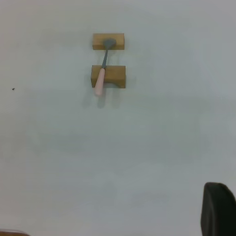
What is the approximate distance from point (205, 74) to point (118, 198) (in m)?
0.279

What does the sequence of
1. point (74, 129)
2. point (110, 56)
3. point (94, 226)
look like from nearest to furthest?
point (94, 226) < point (74, 129) < point (110, 56)

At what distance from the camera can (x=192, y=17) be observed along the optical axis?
64.4 centimetres

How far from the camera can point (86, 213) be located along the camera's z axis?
45.5 centimetres

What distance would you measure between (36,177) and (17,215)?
0.198 feet

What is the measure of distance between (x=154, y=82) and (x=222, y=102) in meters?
0.125

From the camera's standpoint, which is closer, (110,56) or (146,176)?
(146,176)

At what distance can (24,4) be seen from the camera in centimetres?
66.5

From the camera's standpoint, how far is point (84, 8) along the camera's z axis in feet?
2.162

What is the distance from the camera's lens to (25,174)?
1.587ft

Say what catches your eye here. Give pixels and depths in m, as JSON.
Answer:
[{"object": "pink spoon", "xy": [102, 71], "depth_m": 0.542}]

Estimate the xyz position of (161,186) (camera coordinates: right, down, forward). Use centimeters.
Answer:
(6.6, 10.5, 47.3)

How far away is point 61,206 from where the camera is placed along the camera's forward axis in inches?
18.08

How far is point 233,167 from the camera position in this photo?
0.487 m

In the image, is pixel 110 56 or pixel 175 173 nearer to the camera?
pixel 175 173

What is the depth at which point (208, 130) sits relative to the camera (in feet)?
1.701

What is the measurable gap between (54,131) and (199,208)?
0.853 feet

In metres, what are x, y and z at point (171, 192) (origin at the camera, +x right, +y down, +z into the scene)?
(0.081, 0.114, 0.468)
